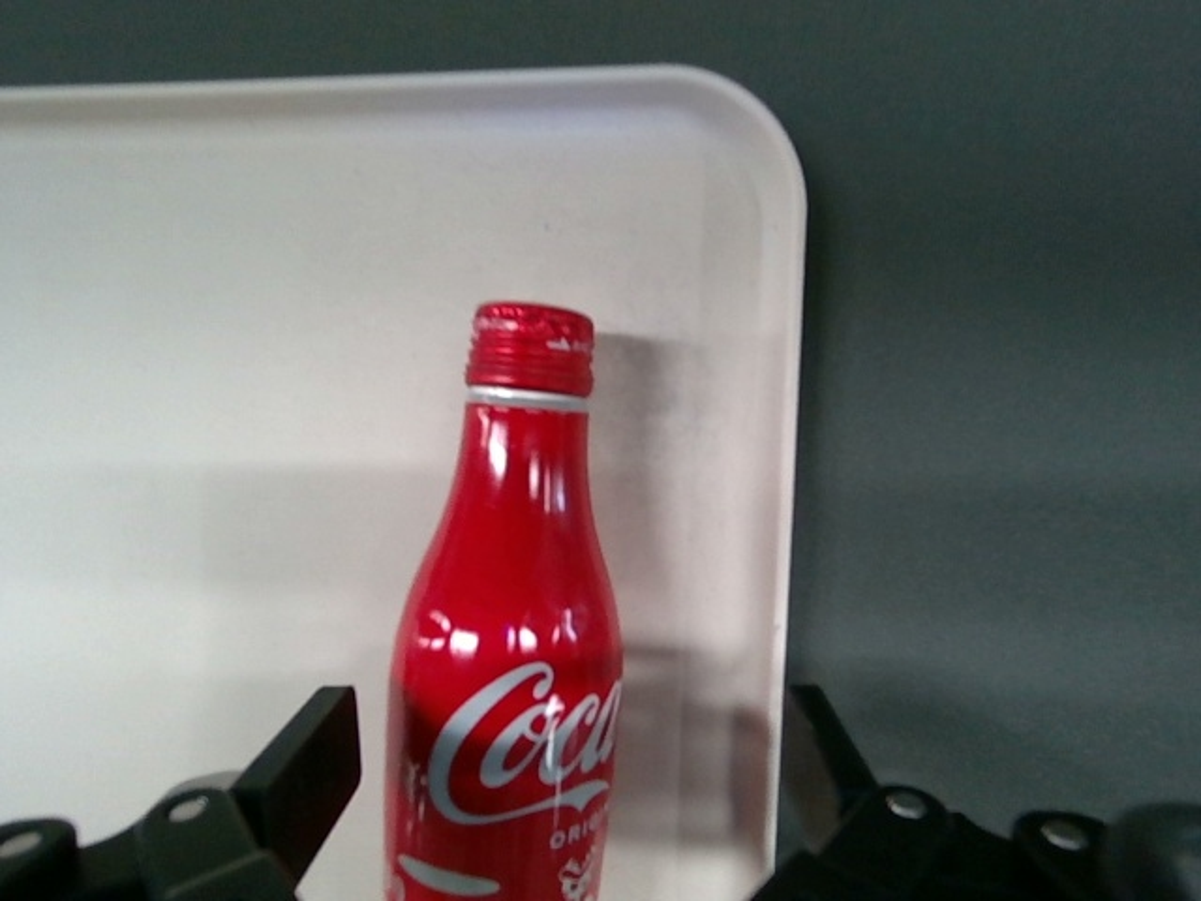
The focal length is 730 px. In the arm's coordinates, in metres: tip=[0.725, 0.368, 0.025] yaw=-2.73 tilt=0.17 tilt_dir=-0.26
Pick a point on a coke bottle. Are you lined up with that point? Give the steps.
Coke bottle: at (507, 657)
Where the gripper would land: (563, 699)
Error right in the picture ~ -0.009 m
Error up in the picture ~ 0.013 m
Picture right, in the arm's axes = (cos(yaw), sin(yaw)) = (cos(-2.73), sin(-2.73)) = (-0.916, -0.400)
Picture up, in the arm's axes = (-sin(yaw), cos(yaw)) = (0.400, -0.916)
Move = error right * picture right + error up * picture up = -0.009 * (-0.916, -0.400) + 0.013 * (0.400, -0.916) = (0.013, -0.008) m
Goal = tip + move = (0.725, 0.368) + (0.013, -0.008) = (0.738, 0.360) m
Length of the move = sqrt(0.013**2 + (-0.008)**2) = 0.015 m
Lined up (within 0.02 m)? 0.015 < 0.02, so yes
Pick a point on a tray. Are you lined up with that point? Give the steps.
Tray: at (248, 267)
Where the gripper would land: (563, 699)
Error right in the picture ~ -0.101 m
Error up in the picture ~ 0.107 m
Picture right, in the arm's axes = (cos(yaw), sin(yaw)) = (cos(-2.73), sin(-2.73)) = (-0.916, -0.400)
Picture up, in the arm's axes = (-sin(yaw), cos(yaw)) = (0.400, -0.916)
Move = error right * picture right + error up * picture up = -0.101 * (-0.916, -0.400) + 0.107 * (0.400, -0.916) = (0.135, -0.058) m
Goal = tip + move = (0.725, 0.368) + (0.135, -0.058) = (0.860, 0.310) m
Length of the move = sqrt(0.135**2 + (-0.058)**2) = 0.147 m
Lined up (within 0.02 m)? 0.147 >= 0.02, so no
